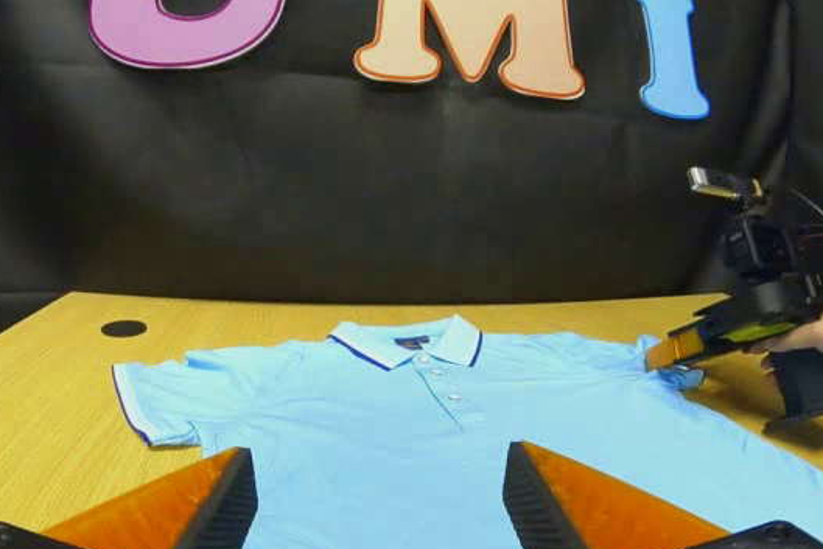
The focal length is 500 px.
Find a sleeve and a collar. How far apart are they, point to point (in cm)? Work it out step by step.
Sleeve: pixel (190, 395), depth ≈ 36.5 cm
Collar: pixel (453, 346), depth ≈ 50.4 cm
Gap in the image plane ≈ 22.9 cm
Depth gap = 50.4 − 36.5 = 13.9 cm
Total distance = √(gap in the image plane² + depth gap²) = √(22.9² + 13.9²) = 26.8 cm
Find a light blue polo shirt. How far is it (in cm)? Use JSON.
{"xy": [377, 411], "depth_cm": 37.1}
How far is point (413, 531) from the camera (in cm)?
22.6
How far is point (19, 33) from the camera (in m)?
0.482
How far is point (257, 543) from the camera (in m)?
0.207
